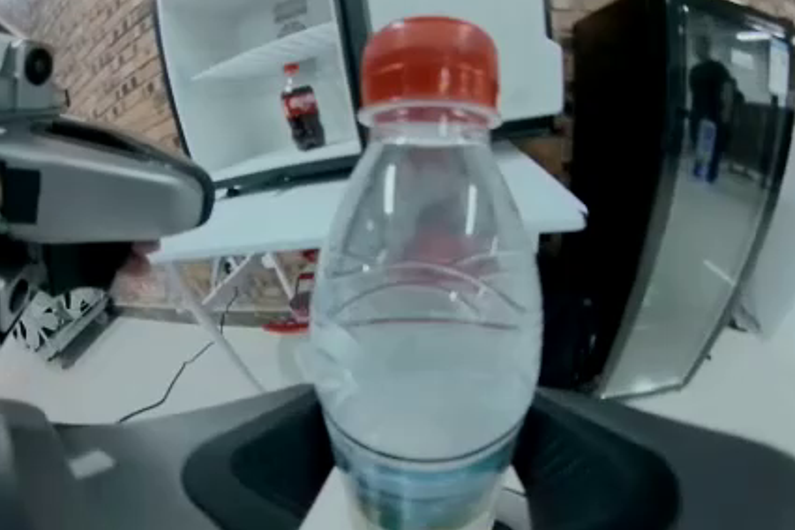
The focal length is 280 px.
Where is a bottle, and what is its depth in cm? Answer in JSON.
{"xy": [425, 302], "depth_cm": 5.6}
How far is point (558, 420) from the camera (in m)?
0.06
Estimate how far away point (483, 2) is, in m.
0.37
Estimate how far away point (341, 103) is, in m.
0.59
